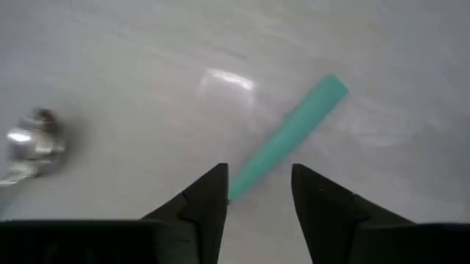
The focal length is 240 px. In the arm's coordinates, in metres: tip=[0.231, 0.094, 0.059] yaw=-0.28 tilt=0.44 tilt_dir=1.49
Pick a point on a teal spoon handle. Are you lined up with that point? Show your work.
Teal spoon handle: at (289, 137)
Going straight down, the gripper lands at: (260, 164)
Offset right in the picture ≈ 0.021 m
Offset up in the picture ≈ 0.020 m
Picture right, in the arm's axes = (cos(yaw), sin(yaw)) = (cos(-0.28), sin(-0.28)) = (0.961, -0.276)
Picture up, in the arm's axes = (-sin(yaw), cos(yaw)) = (0.276, 0.961)
Move = offset right × picture right + offset up × picture up = 0.021 × (0.961, -0.276) + 0.020 × (0.276, 0.961) = (0.026, 0.013) m
Target = tip + move = (0.231, 0.094) + (0.026, 0.013) = (0.257, 0.107) m
Distance to move = √(0.026² + 0.013²) = 0.029 m
Lined up (within 0.02 m)? 0.029 ≥ 0.02, so no
